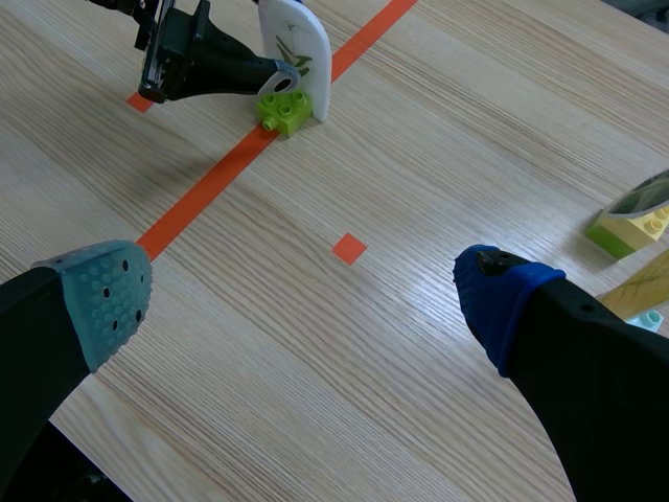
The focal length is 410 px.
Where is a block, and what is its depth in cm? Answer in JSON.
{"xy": [284, 112], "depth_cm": 33.7}
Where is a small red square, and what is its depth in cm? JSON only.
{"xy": [349, 248], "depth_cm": 31.8}
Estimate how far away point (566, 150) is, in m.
0.374
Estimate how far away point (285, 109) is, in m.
0.336
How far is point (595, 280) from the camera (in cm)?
32.7
